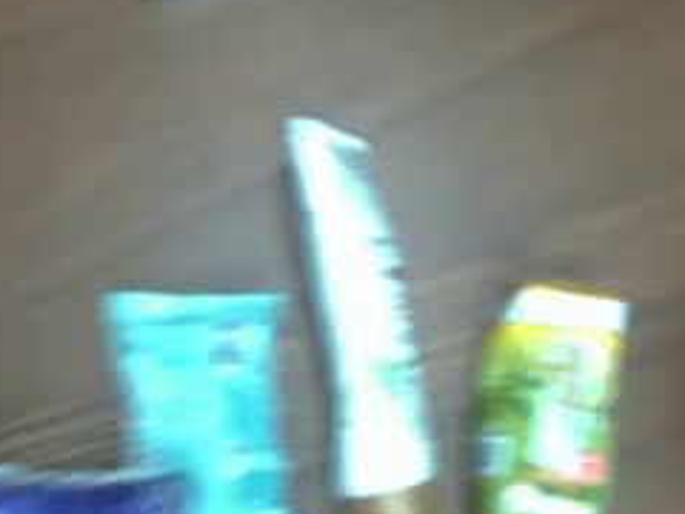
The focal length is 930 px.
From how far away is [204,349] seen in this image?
1.568 feet

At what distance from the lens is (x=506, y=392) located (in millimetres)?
491

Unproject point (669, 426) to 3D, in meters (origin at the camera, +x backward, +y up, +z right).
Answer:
(-0.521, -0.095, 0.184)

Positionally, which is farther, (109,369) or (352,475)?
(109,369)

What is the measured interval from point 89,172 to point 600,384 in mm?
299

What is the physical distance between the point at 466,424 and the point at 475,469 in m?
0.024

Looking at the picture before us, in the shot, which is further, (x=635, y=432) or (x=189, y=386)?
(x=635, y=432)

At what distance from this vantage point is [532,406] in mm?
484

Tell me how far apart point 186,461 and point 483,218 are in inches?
8.18

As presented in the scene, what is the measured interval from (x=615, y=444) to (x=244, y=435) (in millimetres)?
204

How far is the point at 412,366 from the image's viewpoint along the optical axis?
51.6 centimetres

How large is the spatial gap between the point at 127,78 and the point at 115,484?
0.736 feet

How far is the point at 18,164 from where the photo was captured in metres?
0.519

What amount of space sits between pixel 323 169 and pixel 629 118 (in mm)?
205

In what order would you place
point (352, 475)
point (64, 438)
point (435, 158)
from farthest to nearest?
point (435, 158)
point (64, 438)
point (352, 475)

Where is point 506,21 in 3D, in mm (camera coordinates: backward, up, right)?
(-554, 145, 101)

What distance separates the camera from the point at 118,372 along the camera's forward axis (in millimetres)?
505

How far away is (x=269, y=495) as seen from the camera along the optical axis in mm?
477

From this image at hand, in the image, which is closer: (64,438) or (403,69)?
(64,438)

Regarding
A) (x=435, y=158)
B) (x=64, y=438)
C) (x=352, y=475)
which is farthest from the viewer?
(x=435, y=158)

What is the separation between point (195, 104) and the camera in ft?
1.743

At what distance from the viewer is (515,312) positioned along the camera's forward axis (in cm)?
49.8

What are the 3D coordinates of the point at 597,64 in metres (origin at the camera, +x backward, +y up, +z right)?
(-0.554, 0.118, 0.157)
